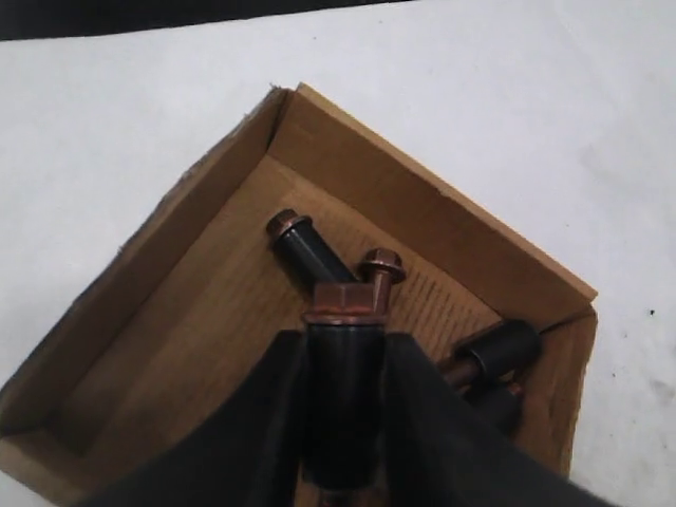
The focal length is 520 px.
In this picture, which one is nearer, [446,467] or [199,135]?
[446,467]

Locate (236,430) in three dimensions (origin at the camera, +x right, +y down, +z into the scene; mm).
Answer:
(-15, 29, 76)

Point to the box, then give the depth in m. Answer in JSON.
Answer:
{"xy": [444, 226], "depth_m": 0.212}

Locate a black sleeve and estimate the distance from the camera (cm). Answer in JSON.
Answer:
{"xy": [340, 392], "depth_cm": 10.5}

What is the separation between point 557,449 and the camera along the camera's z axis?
0.606ft

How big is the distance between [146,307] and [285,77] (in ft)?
0.413

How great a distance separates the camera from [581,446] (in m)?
0.224

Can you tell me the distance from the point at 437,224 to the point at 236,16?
140 millimetres

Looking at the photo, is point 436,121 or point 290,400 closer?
point 290,400

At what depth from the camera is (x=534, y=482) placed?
65mm

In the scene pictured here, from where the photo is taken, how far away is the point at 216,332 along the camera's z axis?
0.189m

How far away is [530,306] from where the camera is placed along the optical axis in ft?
0.727

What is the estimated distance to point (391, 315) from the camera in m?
0.215

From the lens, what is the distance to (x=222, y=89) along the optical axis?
0.232m

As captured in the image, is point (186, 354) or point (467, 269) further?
point (467, 269)

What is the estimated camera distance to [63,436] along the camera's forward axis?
160 mm

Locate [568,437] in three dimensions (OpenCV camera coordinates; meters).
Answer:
(0.081, 0.073, 0.186)

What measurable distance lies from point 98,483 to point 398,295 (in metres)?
0.125

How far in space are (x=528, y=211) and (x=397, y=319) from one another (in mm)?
102
